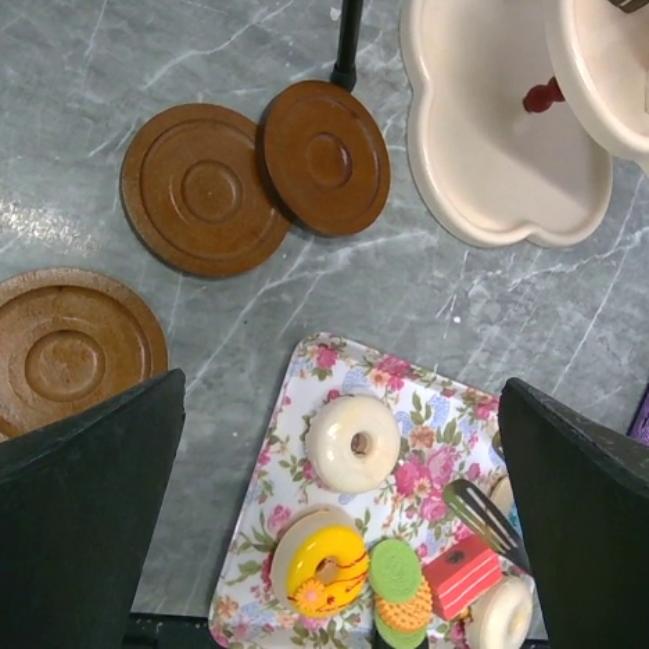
To place the floral tray seen at (444, 419) at the yellow-iced toy doughnut seen at (322, 558), which direction across the image would it travel, left or right? left
For reaching the floral tray seen at (444, 419), does the yellow-iced toy doughnut seen at (322, 558) go up or down in the picture? up
Starting from the yellow-iced toy doughnut seen at (322, 558), which way in the image do you go to reach the white-iced toy doughnut seen at (352, 441): up or down? up
